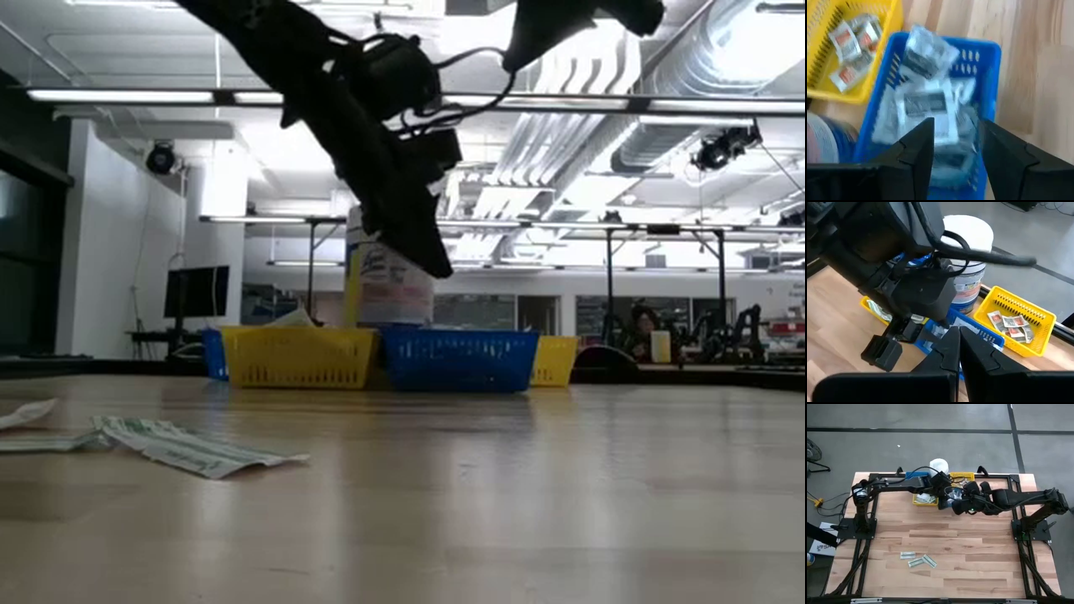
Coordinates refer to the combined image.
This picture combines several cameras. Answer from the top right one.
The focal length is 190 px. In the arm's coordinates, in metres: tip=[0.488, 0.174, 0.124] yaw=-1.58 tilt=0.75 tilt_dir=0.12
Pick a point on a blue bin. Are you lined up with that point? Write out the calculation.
Blue bin: at (988, 77)
Spot straight below the gripper: (963, 146)
Error right in the picture ≈ 0.027 m
Error up in the picture ≈ 0.063 m
Picture right, in the arm's axes = (cos(yaw), sin(yaw)) = (cos(-1.58), sin(-1.58)) = (-0.009, -1.000)
Picture up, in the arm's axes = (-sin(yaw), cos(yaw)) = (1.000, -0.009)
Move = error right × picture right + error up × picture up = 0.027 × (-0.009, -1.000) + 0.063 × (1.000, -0.009) = (0.063, -0.028) m
Target = tip + move = (0.488, 0.174) + (0.063, -0.028) = (0.551, 0.146) m
Length of the move = √(0.063² + (-0.028)²) = 0.069 m
Lined up (within 0.02 m)? 0.069 ≥ 0.02, so no
